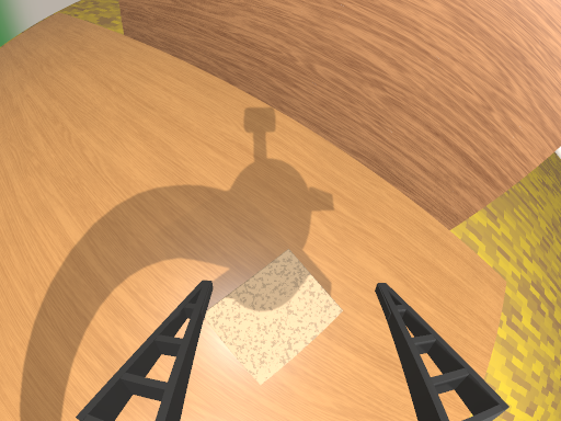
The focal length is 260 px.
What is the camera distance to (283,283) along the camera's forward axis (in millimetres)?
223

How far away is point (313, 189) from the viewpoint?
32.3 centimetres

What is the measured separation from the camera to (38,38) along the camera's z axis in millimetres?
420

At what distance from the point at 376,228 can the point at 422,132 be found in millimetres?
353

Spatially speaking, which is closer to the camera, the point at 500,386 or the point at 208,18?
the point at 208,18

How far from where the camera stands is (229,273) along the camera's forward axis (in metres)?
0.26

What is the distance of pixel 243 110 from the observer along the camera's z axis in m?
0.37

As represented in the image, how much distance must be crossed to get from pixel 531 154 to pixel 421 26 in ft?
1.13

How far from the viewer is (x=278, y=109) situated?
73.7cm

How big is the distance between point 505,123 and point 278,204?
1.599 ft

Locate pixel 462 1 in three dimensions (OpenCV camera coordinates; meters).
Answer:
(0.313, -0.358, 0.274)

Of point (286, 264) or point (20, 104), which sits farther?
point (20, 104)

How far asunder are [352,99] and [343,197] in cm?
36.4

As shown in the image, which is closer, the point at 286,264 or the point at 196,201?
the point at 286,264

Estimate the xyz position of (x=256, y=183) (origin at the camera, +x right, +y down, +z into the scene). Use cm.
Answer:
(-2.8, -3.2, 31.2)

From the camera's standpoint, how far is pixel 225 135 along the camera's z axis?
338mm

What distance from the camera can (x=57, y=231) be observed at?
23.3cm
